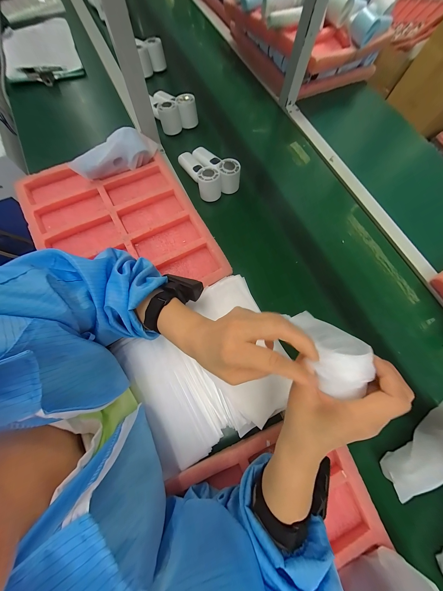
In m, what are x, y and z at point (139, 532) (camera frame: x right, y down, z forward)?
(-0.074, 0.215, 0.172)

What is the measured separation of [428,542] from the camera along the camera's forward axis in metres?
0.317

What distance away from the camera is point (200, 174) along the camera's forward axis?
0.441m

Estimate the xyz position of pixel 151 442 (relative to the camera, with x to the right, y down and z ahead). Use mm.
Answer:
(-105, 221, 285)

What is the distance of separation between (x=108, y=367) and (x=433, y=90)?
7.847 feet

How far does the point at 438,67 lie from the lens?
122.4 cm

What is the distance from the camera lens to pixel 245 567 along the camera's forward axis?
7.38 inches

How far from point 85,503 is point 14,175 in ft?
2.351

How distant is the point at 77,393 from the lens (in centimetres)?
22.0

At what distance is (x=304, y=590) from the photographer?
0.189 metres

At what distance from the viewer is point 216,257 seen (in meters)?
0.405

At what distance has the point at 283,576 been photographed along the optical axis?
0.194 meters

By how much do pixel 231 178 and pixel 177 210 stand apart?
153 mm

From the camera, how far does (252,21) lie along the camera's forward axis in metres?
0.606

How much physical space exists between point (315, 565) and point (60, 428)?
0.990 feet

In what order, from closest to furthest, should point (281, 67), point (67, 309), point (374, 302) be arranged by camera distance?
point (67, 309), point (374, 302), point (281, 67)

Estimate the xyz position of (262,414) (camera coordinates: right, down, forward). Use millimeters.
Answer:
(68, 196, 312)

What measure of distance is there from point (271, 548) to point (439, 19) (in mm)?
2711

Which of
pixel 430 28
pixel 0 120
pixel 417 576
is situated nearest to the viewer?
pixel 417 576

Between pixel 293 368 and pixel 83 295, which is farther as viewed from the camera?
pixel 83 295

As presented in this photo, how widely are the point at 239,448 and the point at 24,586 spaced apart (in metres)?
0.259

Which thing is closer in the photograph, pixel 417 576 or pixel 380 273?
pixel 417 576
